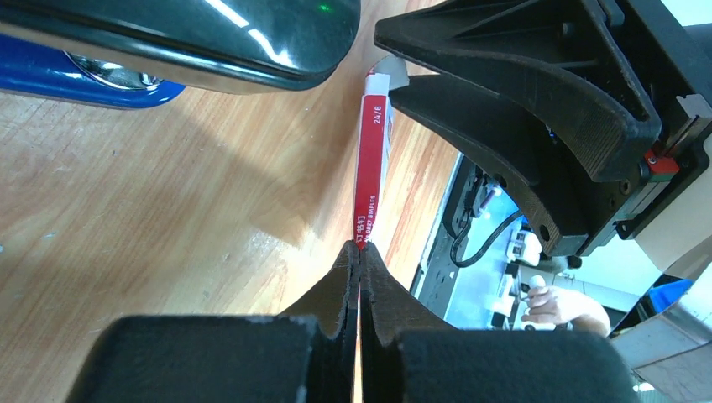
The camera is separated from pixel <320, 201> by 17.4 centimeters.
Pixel <2, 240> sits 7.8 centimeters from the camera.
From the lens, pixel <679, 56> is about 11.1 centimeters away.
The depth of pixel <626, 212> is 12.7 centimeters.
Checking pixel <257, 69> against pixel <141, 171>, the one with less depth is pixel <257, 69>.
